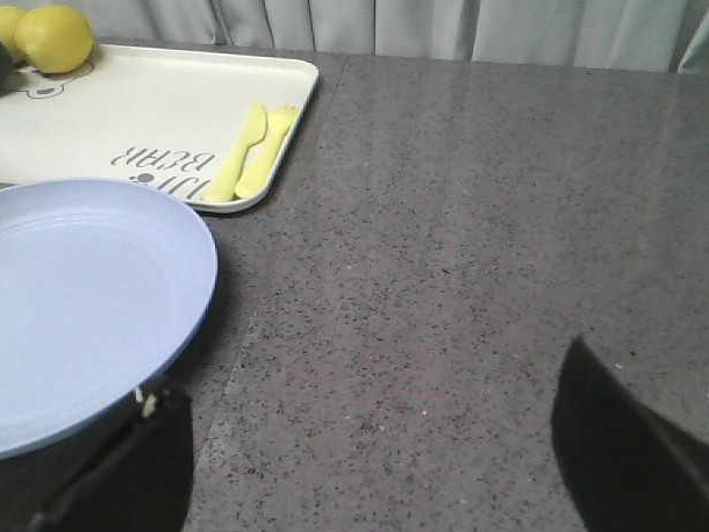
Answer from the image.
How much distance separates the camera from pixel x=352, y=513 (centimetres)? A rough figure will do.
28
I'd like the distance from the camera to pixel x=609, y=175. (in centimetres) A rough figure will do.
49
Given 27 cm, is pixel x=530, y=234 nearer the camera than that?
No
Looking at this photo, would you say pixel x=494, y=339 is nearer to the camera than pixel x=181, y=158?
Yes
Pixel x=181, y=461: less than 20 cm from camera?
Yes
